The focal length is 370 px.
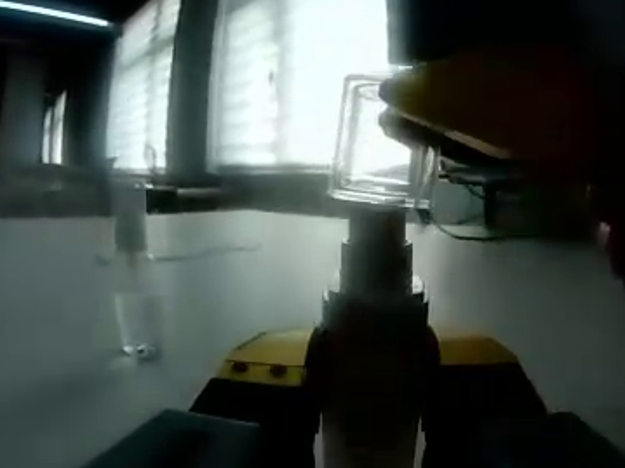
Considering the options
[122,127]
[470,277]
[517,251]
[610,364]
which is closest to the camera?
[610,364]

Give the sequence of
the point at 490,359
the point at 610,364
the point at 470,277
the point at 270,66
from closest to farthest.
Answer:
the point at 490,359 < the point at 610,364 < the point at 470,277 < the point at 270,66

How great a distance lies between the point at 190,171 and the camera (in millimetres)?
2489

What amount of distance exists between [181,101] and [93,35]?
2.458 m

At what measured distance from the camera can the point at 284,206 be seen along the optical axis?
1920 mm

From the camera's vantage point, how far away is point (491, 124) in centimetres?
6.5

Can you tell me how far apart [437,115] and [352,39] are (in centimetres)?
172.1

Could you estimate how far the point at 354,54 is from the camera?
154.9 centimetres

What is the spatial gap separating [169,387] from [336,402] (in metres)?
0.141

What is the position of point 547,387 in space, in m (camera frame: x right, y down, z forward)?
(0.128, 0.095, 0.170)

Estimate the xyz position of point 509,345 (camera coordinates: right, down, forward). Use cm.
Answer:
(13.7, 8.6, 23.4)

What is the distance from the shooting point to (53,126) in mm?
4171

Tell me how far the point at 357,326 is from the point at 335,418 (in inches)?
1.23

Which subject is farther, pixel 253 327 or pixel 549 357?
pixel 253 327

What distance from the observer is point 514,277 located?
1.331 feet

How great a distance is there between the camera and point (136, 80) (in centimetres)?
311.7

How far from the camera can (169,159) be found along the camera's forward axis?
268.4 cm

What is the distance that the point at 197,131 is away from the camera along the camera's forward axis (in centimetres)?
240.7

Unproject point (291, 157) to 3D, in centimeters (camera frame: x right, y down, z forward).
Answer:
(-10.9, -38.7, 186.6)

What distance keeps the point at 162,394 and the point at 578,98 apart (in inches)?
8.99

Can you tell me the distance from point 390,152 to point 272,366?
0.066 metres

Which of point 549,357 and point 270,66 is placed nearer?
point 549,357

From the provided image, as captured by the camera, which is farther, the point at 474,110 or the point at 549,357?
the point at 549,357
